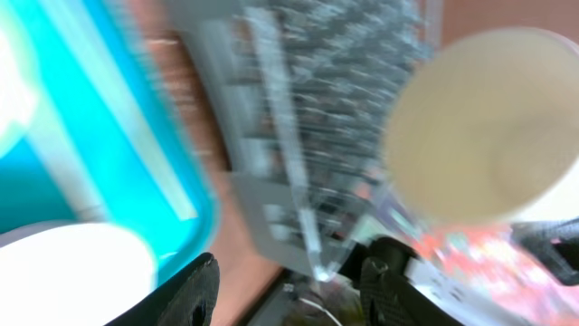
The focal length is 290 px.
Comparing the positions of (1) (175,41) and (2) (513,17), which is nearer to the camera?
(1) (175,41)

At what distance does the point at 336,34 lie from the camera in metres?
0.422

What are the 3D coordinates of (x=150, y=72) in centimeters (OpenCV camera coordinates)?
(-11.7, -7.6, 24.4)

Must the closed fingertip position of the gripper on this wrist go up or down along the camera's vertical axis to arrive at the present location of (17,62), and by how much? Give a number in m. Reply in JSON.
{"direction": "up", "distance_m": 0.089}

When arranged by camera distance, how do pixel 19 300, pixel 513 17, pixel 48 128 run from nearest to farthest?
pixel 19 300
pixel 48 128
pixel 513 17

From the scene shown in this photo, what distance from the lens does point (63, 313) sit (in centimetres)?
18.0

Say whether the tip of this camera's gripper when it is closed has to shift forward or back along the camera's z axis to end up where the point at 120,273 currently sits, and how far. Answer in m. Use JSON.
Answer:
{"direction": "forward", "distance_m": 0.110}

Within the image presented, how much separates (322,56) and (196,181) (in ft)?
0.803

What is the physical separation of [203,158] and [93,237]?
5.41 inches

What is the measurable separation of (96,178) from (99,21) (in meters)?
0.116

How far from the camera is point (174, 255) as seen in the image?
0.296 meters

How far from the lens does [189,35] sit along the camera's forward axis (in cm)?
24.3

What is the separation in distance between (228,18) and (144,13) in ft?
0.256

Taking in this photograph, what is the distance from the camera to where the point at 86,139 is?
8.49 inches

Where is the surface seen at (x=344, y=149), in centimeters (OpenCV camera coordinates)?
(7.9, -2.0, 43.1)

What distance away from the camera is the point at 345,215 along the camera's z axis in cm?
45.0

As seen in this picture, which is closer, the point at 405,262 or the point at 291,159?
the point at 291,159

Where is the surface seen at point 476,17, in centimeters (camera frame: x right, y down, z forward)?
(42.1, -33.0, 65.8)

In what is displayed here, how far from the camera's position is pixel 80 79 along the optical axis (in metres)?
0.206

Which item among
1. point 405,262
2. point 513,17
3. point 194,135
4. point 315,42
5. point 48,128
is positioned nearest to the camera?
point 48,128

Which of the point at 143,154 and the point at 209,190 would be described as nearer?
the point at 143,154

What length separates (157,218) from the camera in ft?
0.900

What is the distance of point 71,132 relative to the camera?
208 mm

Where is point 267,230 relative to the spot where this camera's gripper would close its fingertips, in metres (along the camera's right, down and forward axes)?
(-0.027, 0.048, 0.266)

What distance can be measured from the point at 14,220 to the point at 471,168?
11.92 inches

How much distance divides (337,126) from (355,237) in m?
0.181

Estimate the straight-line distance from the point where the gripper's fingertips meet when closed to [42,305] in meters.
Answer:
0.169
